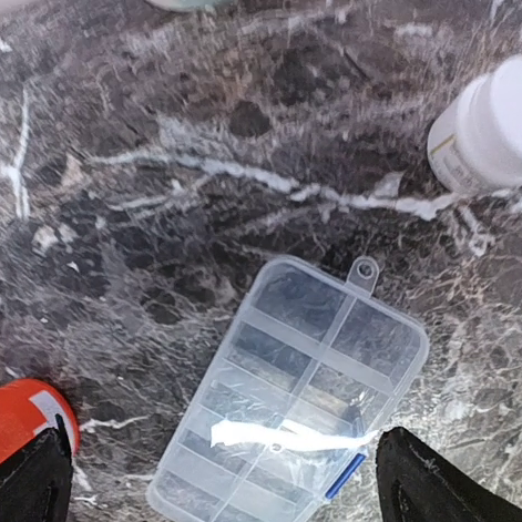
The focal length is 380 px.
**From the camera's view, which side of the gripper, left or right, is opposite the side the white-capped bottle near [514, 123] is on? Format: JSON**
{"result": "left"}

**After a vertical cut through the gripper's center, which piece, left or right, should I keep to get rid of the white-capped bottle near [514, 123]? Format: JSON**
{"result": "left"}

